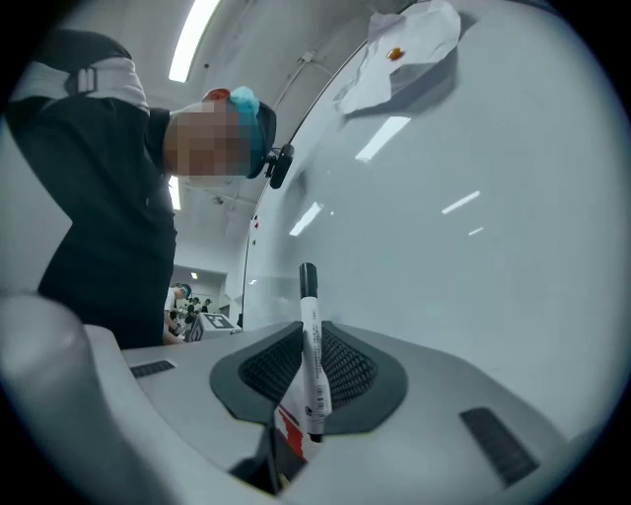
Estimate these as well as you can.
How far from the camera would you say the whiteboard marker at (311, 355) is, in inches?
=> ~3.9in
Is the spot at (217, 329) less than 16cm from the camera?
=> No
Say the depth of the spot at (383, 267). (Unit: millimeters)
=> ~129mm
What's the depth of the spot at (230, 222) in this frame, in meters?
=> ~2.987m
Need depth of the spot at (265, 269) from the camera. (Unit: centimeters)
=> ~45.0cm
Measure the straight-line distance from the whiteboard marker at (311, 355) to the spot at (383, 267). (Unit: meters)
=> ~0.096m
